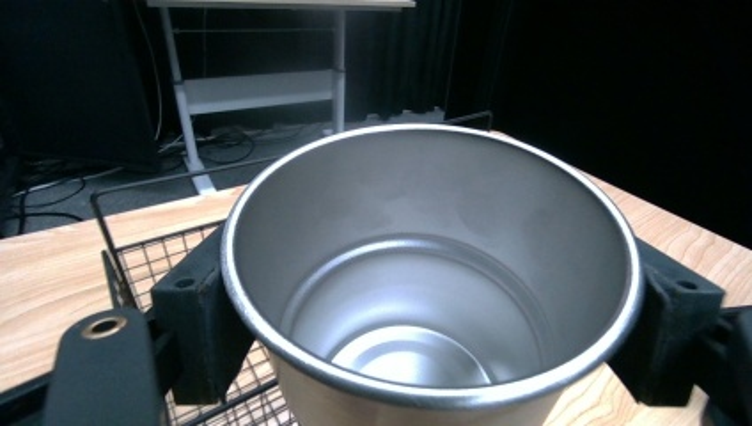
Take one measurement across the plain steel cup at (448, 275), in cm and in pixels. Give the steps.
Physical size ≈ 6.6 cm
Edges: (224, 275), (641, 275)
Size in the image = 641 - 224 = 417 px
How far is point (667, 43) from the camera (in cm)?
90.8
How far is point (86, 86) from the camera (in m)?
1.31
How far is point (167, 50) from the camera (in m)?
1.44
